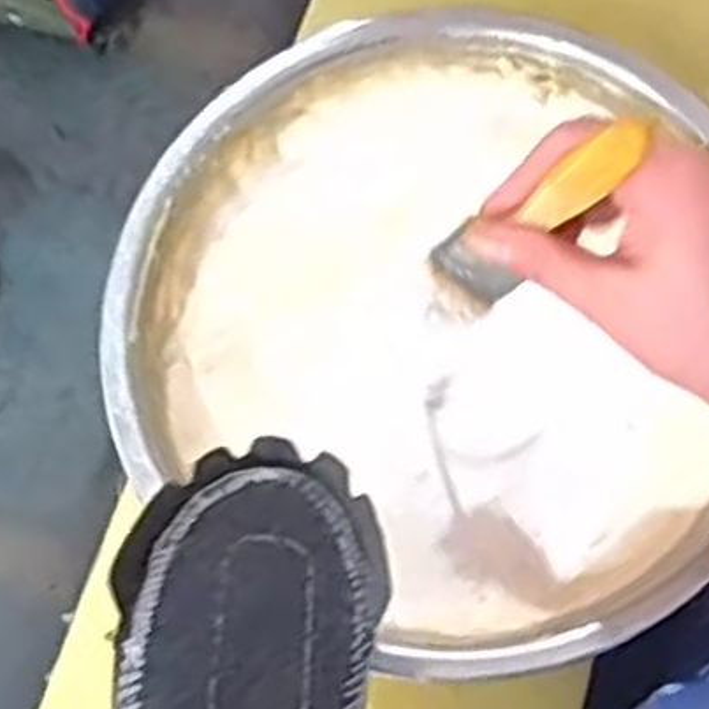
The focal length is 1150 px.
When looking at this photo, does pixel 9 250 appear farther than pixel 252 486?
Yes

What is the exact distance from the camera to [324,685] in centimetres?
39.0

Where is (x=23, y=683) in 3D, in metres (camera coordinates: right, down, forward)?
(-0.181, 0.182, 0.673)

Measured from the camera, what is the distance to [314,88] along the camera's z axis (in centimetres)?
62.5

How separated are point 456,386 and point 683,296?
21.6 cm

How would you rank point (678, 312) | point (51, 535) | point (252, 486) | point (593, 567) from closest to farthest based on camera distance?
1. point (678, 312)
2. point (252, 486)
3. point (593, 567)
4. point (51, 535)

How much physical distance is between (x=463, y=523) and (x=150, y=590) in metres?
0.214

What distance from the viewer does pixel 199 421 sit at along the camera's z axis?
0.600 meters

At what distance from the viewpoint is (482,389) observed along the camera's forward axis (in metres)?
0.592

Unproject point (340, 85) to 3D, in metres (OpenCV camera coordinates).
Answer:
(-0.007, -0.147, 0.630)

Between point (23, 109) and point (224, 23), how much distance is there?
143mm

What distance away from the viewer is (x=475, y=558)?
1.859 ft

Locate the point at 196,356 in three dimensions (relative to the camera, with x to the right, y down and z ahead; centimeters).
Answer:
(-8.1, 0.0, 61.5)

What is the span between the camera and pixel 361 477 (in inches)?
23.01

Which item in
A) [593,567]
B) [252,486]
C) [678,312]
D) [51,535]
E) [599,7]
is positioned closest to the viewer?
[678,312]

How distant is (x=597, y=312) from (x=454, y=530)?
0.644 feet

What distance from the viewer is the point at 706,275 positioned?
38.5 cm

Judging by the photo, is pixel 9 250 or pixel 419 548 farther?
pixel 9 250

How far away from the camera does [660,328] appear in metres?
0.398

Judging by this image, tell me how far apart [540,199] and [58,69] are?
0.477m

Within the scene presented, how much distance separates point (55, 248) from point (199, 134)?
0.603 feet

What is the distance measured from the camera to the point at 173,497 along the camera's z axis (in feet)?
1.384

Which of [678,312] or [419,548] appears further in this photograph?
[419,548]
